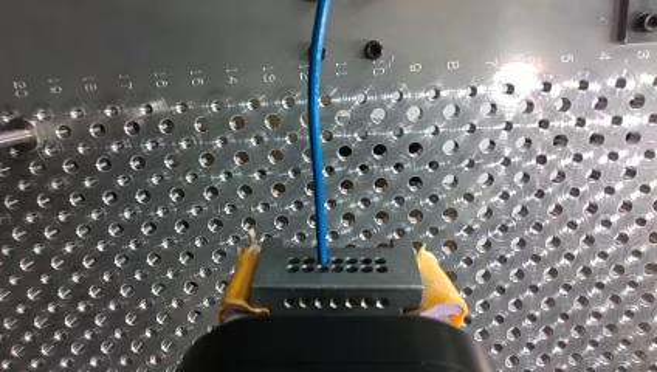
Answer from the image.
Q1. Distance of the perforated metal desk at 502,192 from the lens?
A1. roughly 10.7 inches

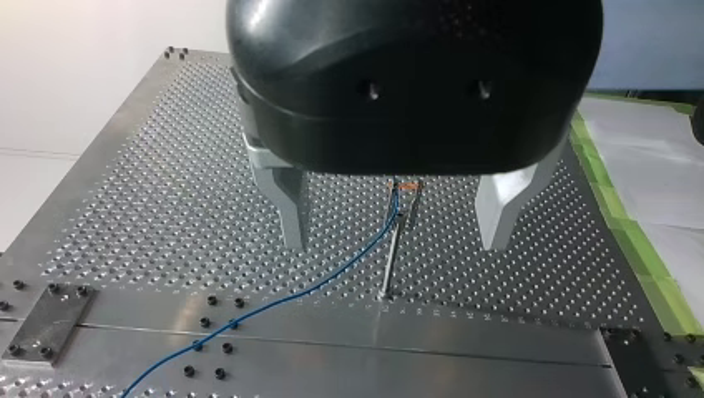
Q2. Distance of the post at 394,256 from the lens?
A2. roughly 22.0 inches

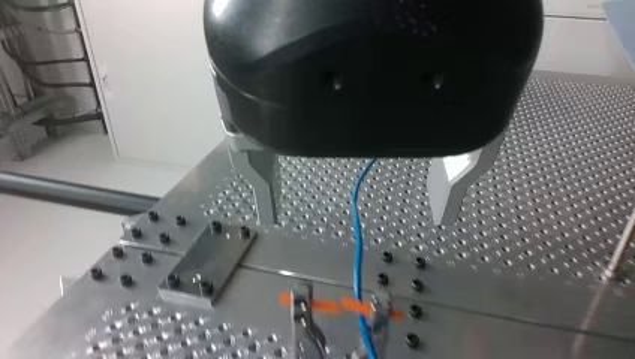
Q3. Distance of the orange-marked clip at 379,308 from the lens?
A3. roughly 5.8 inches

